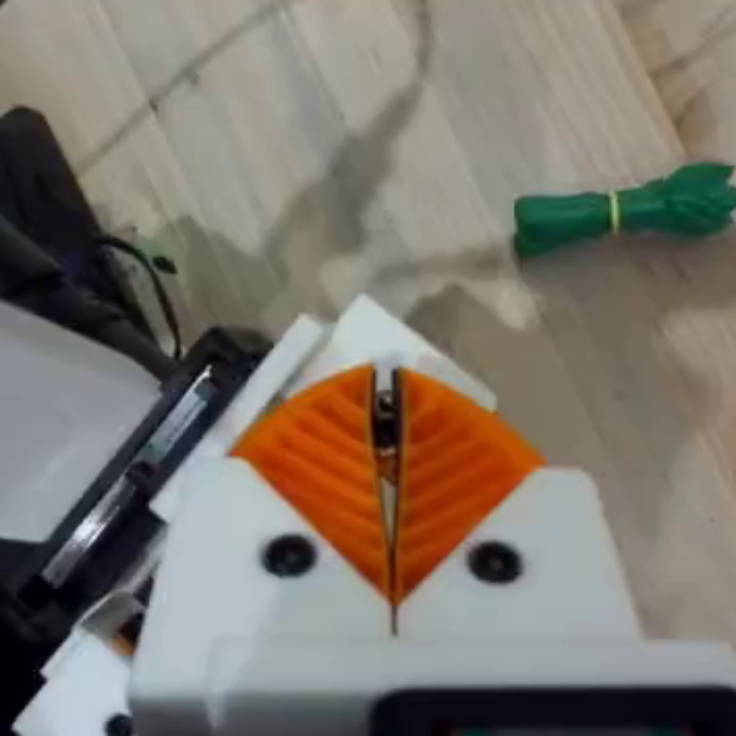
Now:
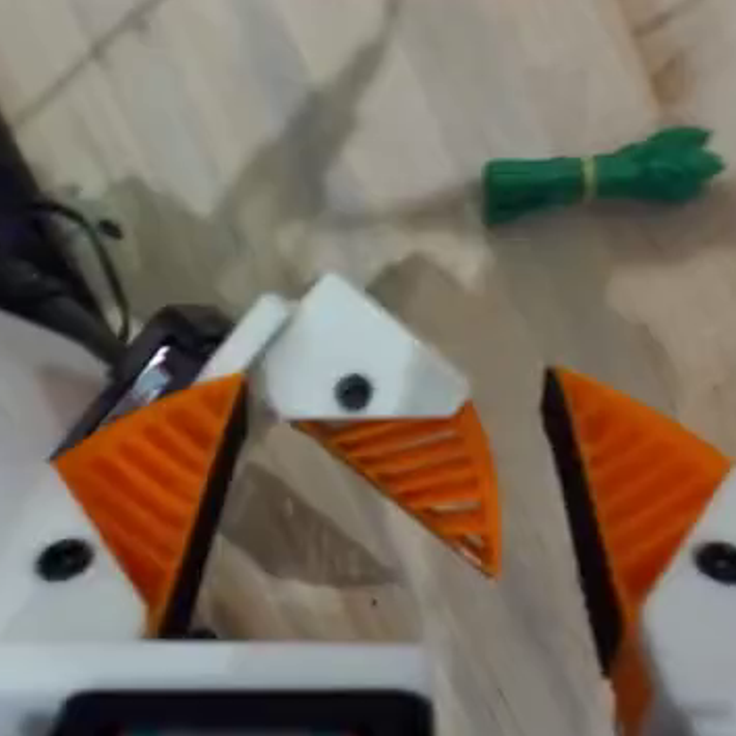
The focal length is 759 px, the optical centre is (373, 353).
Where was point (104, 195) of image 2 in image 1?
[159, 234]
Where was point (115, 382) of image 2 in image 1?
[164, 395]
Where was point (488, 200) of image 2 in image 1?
[518, 234]
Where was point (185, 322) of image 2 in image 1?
[229, 340]
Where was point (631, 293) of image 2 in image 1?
[662, 323]
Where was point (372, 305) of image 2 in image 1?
[400, 327]
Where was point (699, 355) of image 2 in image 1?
[732, 384]
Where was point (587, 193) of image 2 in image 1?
[614, 227]
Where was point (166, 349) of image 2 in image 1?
[212, 366]
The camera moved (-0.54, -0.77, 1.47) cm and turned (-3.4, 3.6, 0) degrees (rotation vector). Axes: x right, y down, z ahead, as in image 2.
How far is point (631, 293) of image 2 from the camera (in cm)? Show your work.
Match in image 1: (662, 323)
Lens distortion: small
With the camera's turn undone = (662, 323) rotated by (3.4, -3.6, 0) degrees = (610, 279)
Shift in x = 610 - 631 = -21 px
Pixels from centre = 610 - 373 = 237 px
Depth = (focal length × move right - pixels from centre × move ahead) / shift = (759 × (-0.54) - 237 × 1.47) / (-21) = (-409.86 - 348.39) / (-21) = -758.25 / (-21) = 36.1 cm
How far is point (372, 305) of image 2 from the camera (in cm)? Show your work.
Match in image 1: (400, 327)
Lens distortion: small
With the camera's turn undone = (400, 327) rotated by (3.4, -3.6, 0) degrees = (352, 282)
Shift in y = 282 - 305 = -23 px
Pixels from centre = 282 - 353 = -71 px
Depth = (focal length × move down - pixels from centre × move ahead) / shift = (759 × (-0.77) - (-71) × 1.47) / (-23) = (-584.43 - (-104.37)) / (-23) = -480.06 / (-23) = 20.9 cm
